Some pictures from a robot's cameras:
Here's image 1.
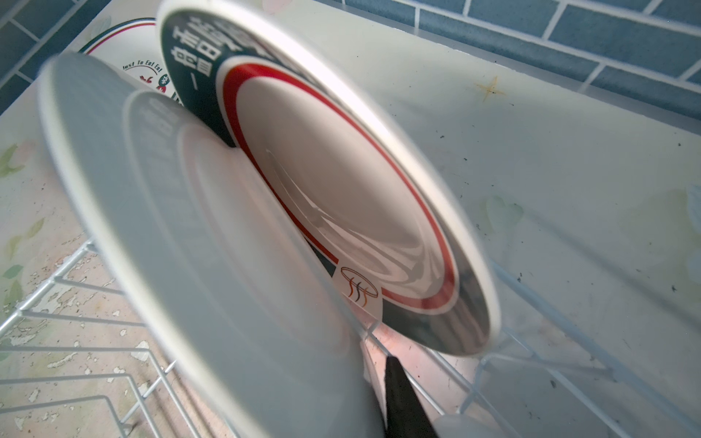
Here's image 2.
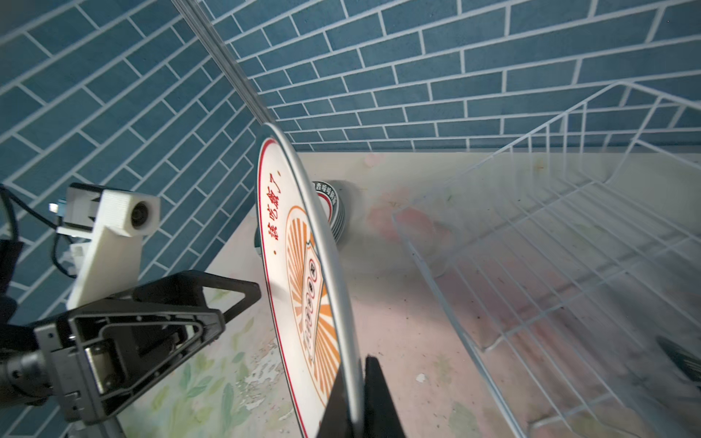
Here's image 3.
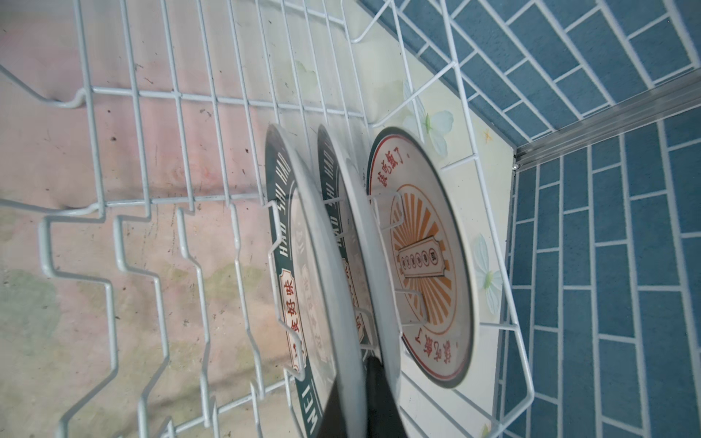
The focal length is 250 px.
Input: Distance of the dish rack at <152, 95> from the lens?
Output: Approximately 0.207 m.
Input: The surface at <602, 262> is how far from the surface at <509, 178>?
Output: Approximately 0.180 m.
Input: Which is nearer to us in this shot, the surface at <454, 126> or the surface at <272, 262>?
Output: The surface at <272, 262>.
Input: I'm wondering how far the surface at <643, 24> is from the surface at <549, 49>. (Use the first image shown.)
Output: Approximately 0.070 m.
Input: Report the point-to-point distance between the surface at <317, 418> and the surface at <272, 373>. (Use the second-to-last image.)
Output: Approximately 0.291 m.
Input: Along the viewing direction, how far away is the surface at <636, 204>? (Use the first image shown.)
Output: Approximately 0.221 m.
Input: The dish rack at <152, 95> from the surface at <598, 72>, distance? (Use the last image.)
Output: Approximately 0.562 m.
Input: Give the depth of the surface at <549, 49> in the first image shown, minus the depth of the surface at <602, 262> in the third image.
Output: -0.087 m.
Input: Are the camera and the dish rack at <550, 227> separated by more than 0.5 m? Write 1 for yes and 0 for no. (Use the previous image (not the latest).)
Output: 0
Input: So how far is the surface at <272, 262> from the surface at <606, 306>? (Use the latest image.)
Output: Approximately 0.444 m.
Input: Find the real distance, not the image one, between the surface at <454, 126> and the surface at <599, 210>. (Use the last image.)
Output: Approximately 0.258 m.
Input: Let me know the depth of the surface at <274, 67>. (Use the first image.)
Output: Approximately 0.063 m.
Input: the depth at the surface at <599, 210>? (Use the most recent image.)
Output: Approximately 0.390 m.
